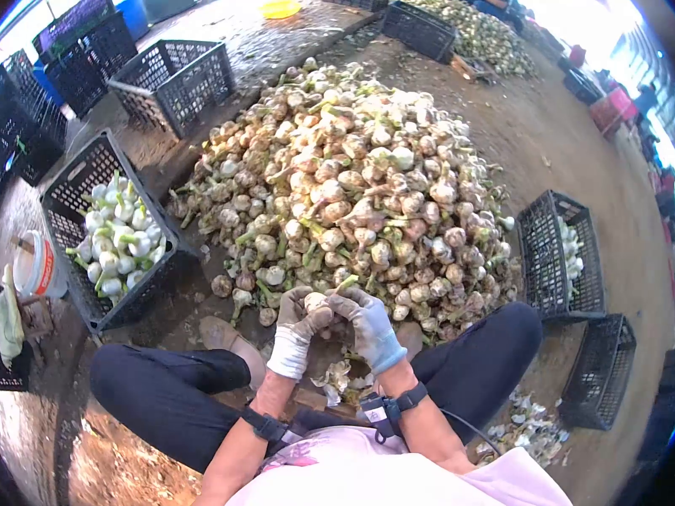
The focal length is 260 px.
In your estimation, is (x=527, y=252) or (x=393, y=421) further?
(x=527, y=252)

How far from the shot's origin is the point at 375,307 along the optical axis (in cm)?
38.7

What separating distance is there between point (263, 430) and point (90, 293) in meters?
0.548

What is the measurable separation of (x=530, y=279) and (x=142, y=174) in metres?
1.348

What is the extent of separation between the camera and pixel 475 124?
980 mm

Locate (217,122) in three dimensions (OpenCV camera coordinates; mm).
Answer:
(-402, -448, 735)

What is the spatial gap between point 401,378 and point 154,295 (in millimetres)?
604

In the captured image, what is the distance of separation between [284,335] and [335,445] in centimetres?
18.4

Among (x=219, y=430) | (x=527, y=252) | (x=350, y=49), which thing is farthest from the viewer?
(x=350, y=49)

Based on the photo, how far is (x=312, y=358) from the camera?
64.7cm

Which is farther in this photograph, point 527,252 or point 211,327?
point 527,252

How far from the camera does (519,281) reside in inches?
29.63

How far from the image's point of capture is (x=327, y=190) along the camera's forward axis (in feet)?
1.754

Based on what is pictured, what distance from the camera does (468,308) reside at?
1.979ft

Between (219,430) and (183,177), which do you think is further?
(183,177)

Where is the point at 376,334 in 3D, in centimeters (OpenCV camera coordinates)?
(5.5, 11.4, 34.9)

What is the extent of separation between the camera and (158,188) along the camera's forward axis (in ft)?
2.076

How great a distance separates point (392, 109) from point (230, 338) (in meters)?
0.728

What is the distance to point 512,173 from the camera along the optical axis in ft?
3.007

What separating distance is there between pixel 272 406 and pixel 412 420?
0.648ft

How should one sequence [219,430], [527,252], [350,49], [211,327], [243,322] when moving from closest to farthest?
[219,430] < [211,327] < [243,322] < [527,252] < [350,49]

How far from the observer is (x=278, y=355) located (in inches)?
13.56

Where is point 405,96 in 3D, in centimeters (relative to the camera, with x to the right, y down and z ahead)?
(23.6, -52.1, 73.4)
